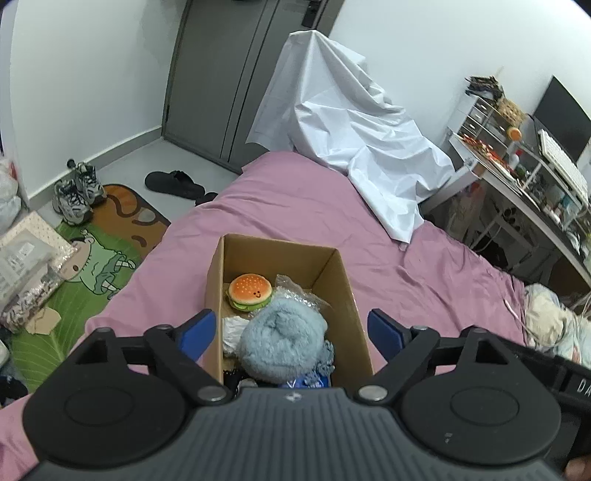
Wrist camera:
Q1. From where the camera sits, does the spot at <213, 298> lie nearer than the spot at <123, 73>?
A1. Yes.

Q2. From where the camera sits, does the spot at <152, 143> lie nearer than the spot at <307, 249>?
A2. No.

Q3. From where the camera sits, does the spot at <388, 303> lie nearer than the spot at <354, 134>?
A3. Yes.

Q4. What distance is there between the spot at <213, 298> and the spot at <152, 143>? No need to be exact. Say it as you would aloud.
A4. One thousand four hundred sixty-eight millimetres.

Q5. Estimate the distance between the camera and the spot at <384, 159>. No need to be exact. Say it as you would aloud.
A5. Seven hundred sixty-three millimetres.

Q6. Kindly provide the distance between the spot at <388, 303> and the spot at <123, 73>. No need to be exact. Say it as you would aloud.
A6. One thousand three hundred seventy-nine millimetres.

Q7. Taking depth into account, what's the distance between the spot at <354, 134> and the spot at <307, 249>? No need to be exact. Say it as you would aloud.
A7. Five hundred eighty-four millimetres.

